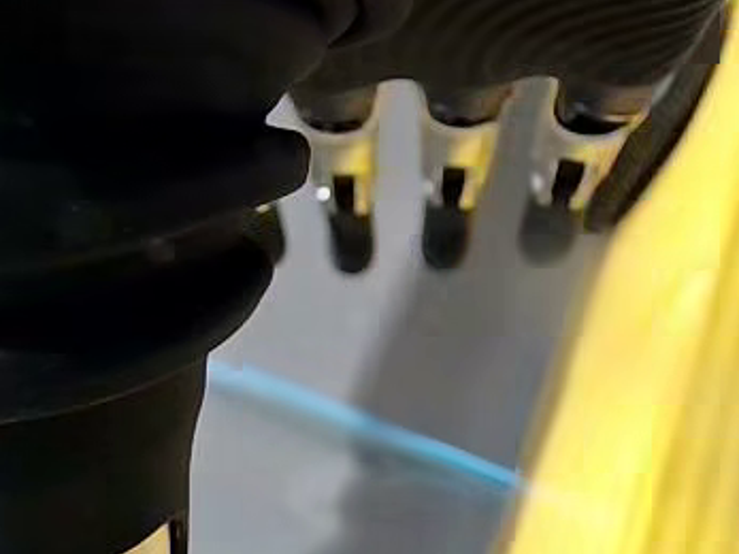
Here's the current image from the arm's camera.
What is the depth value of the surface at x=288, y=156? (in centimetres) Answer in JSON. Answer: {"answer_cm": 7.3}
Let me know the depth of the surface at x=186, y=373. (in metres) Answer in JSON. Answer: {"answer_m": 0.072}
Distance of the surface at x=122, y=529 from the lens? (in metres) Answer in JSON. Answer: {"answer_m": 0.073}
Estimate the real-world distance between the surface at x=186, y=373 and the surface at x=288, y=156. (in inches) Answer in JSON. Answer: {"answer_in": 1.1}
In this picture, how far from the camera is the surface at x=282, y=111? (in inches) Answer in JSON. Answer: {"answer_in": 4.7}
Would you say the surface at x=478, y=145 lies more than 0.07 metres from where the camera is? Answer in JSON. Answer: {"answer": true}
